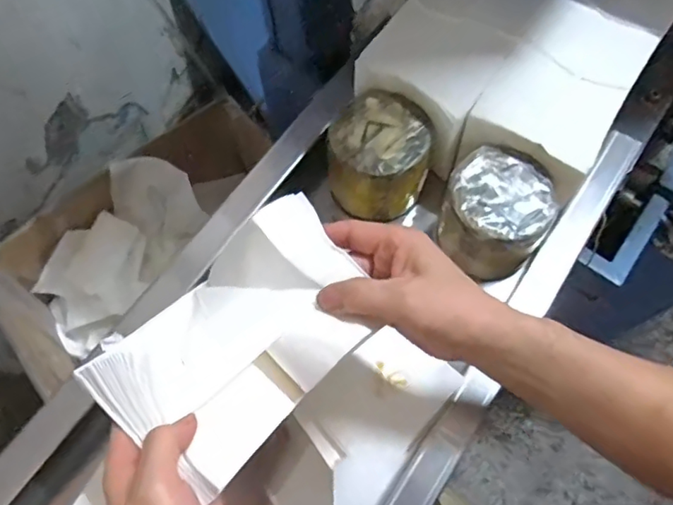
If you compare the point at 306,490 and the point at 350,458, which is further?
the point at 306,490

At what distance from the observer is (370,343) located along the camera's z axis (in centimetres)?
50.0

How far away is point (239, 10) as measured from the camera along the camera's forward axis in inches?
50.49

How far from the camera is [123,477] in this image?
33.8cm

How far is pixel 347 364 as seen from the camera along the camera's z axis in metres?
0.495

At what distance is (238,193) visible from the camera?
546 millimetres

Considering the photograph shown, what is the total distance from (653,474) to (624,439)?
37mm

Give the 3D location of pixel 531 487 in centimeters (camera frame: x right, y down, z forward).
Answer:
(45.2, 54.6, 130.4)

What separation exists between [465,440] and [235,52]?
3.613 feet

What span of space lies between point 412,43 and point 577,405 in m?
0.407

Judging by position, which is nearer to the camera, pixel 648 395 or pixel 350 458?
pixel 648 395

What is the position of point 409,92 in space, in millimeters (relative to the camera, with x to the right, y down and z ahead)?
(70, -153, 531)

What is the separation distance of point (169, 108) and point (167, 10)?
26.1cm

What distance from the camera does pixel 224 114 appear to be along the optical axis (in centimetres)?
81.1

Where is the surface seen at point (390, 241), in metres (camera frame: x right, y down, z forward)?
(0.036, -0.007, 0.374)

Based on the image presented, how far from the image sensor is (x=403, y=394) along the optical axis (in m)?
0.485

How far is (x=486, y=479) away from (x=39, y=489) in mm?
1092

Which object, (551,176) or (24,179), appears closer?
(551,176)

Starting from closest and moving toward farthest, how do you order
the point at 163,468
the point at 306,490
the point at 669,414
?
the point at 163,468 < the point at 669,414 < the point at 306,490

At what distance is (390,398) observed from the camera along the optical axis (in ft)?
1.591

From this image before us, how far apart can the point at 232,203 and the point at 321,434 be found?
231mm

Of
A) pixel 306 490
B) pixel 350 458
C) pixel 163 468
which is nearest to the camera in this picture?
pixel 163 468

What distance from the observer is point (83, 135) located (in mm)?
1376
